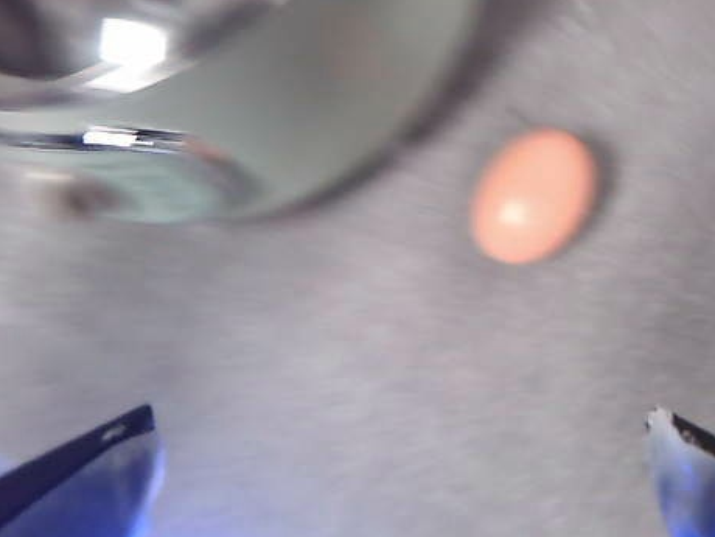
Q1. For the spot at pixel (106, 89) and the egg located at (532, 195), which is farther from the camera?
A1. the egg located at (532, 195)

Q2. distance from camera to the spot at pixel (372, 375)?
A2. 317 mm

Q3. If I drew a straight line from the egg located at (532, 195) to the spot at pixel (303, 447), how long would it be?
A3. 152 mm

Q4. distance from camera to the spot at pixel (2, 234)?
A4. 411 mm

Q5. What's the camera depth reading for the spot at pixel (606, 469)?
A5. 273 mm

